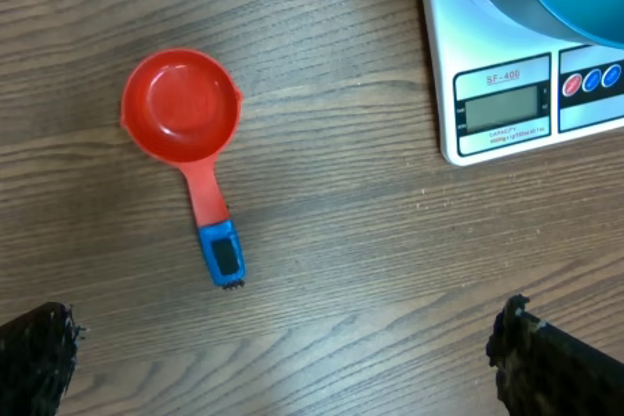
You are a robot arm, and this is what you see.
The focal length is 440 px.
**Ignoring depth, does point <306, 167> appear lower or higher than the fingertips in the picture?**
higher

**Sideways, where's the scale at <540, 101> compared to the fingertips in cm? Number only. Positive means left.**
-16.5

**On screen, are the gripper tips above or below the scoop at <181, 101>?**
below

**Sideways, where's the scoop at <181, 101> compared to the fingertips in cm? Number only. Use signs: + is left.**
+6.5

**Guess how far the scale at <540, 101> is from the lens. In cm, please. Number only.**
28.8

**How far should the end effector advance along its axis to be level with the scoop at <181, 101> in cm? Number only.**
18.7

